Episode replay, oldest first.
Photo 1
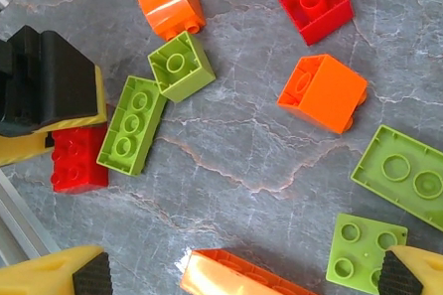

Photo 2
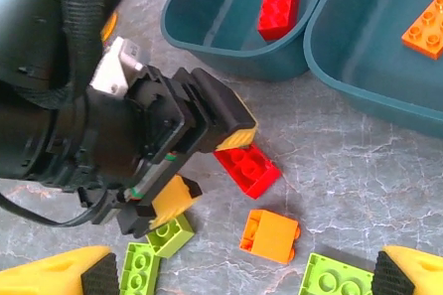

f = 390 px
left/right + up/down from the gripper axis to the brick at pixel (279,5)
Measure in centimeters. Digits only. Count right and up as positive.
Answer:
[3.4, 0.7]
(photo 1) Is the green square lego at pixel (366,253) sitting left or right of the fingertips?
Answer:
right
